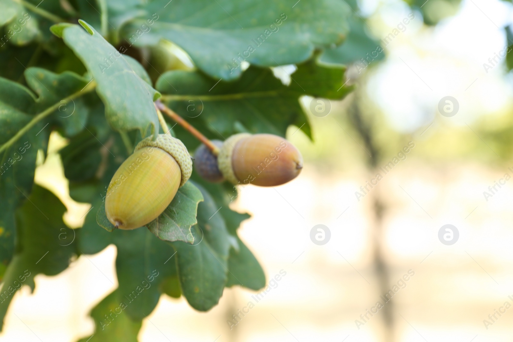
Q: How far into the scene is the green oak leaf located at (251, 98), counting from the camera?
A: 0.229m
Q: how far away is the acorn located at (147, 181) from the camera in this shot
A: 0.151m
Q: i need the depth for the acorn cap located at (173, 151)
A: 0.160m
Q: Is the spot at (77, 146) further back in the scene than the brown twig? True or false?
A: true
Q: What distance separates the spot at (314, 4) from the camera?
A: 0.216m
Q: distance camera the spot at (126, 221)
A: 0.149m
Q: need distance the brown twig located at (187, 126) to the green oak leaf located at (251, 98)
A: 0.050m
